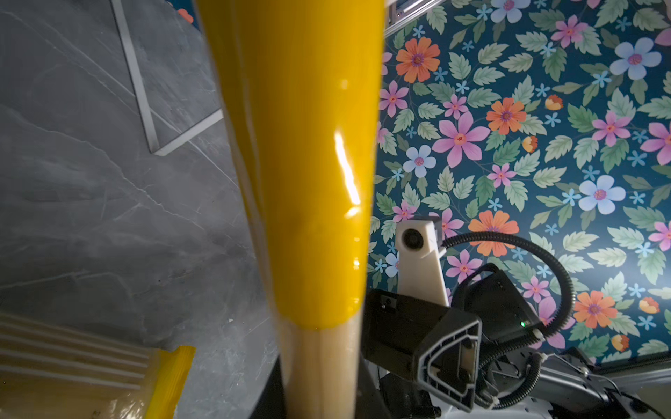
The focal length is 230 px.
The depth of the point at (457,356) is 8in.
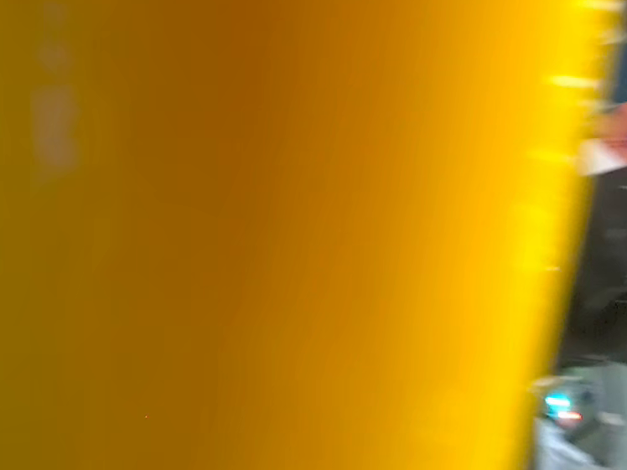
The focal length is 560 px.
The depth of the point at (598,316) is 15in.
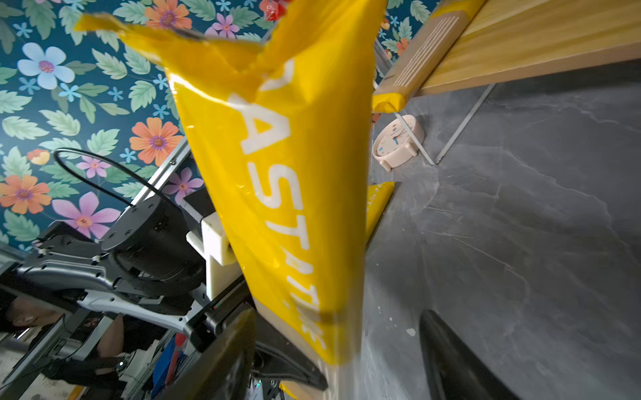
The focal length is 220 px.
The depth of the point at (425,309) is 12in.
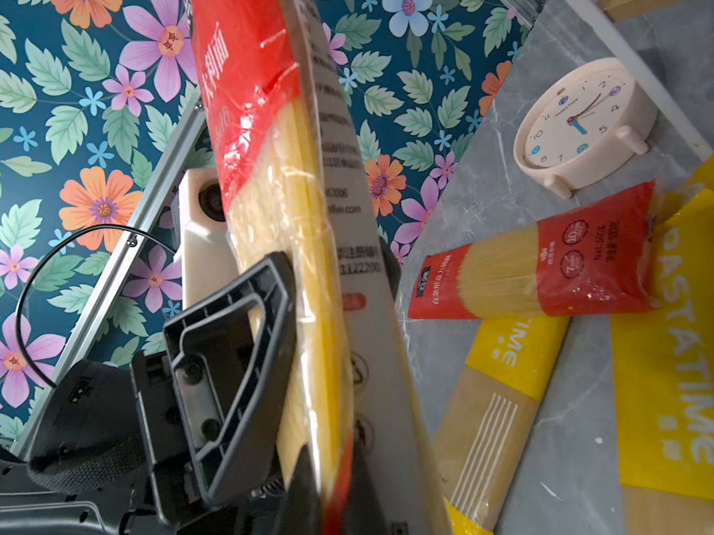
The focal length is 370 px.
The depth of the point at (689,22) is 14in.
